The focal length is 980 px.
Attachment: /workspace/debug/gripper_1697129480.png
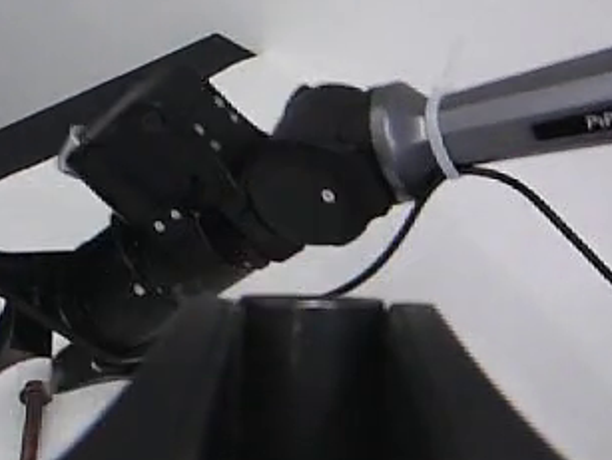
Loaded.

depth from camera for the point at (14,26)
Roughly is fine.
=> ~125 centimetres
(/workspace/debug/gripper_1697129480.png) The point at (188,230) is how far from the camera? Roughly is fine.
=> ~47 centimetres
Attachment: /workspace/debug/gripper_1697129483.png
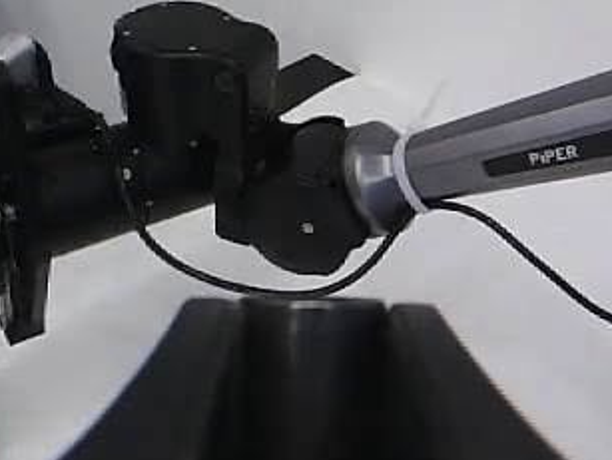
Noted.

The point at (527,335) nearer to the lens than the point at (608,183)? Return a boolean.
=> true
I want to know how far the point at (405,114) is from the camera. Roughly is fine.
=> ~95 centimetres
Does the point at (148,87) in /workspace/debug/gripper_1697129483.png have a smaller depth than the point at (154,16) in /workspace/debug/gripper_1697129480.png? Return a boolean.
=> true
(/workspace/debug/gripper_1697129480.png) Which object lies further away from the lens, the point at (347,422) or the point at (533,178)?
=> the point at (533,178)
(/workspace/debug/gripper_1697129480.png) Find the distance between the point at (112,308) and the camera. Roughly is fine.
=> ~51 centimetres
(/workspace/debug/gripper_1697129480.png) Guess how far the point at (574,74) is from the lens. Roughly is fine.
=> ~38 centimetres
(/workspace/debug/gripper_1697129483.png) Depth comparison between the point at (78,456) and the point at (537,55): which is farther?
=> the point at (537,55)
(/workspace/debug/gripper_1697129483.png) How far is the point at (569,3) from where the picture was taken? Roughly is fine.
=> ~81 centimetres
